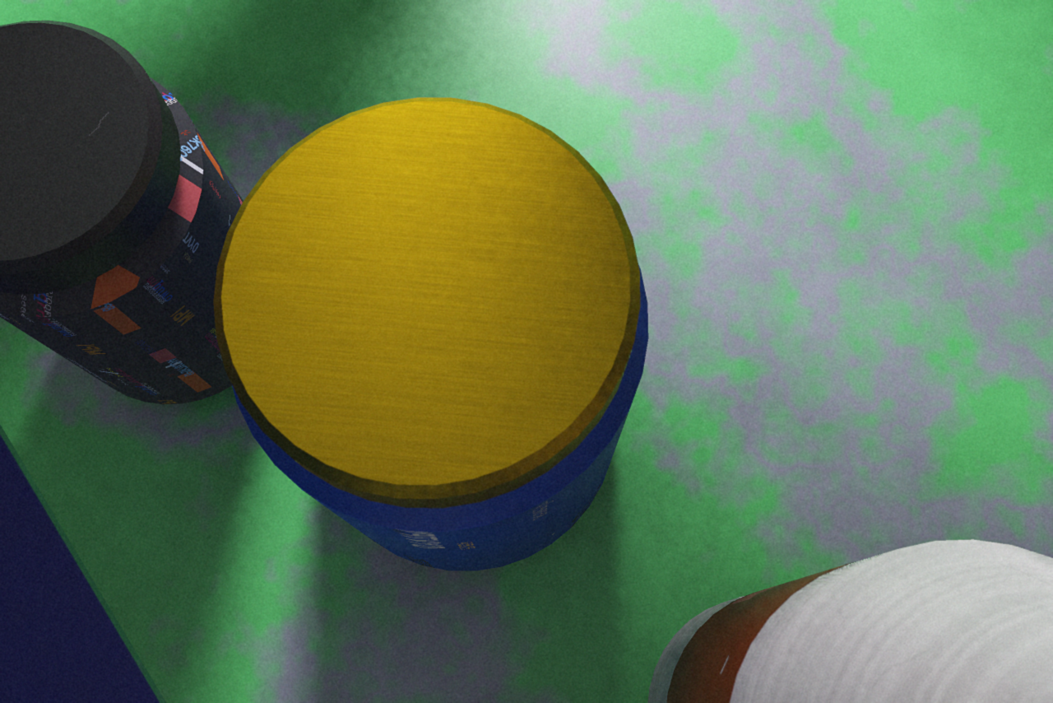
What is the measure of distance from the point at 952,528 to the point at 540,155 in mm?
168

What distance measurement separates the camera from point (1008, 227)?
302mm

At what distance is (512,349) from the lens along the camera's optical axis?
17.4cm

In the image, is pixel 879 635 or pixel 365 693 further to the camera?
pixel 365 693

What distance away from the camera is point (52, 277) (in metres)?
0.198

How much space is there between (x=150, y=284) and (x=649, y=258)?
0.145 meters

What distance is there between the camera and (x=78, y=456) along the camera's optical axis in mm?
285

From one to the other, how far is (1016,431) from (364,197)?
0.201 metres

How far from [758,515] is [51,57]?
204mm

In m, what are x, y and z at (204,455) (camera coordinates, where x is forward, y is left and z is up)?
(0.284, 0.090, -0.029)

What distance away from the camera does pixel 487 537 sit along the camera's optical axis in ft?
0.669

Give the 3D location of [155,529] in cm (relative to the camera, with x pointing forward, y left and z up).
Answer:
(27.9, 10.2, -4.9)

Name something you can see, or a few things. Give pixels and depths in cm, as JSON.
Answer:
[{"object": "jar", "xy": [435, 327], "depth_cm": 17.6}]

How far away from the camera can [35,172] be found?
19.8 centimetres

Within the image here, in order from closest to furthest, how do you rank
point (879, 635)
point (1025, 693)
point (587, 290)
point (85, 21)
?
point (1025, 693)
point (879, 635)
point (587, 290)
point (85, 21)

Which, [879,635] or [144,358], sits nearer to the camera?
[879,635]

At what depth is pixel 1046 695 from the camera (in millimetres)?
94

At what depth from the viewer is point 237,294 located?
7.00 inches
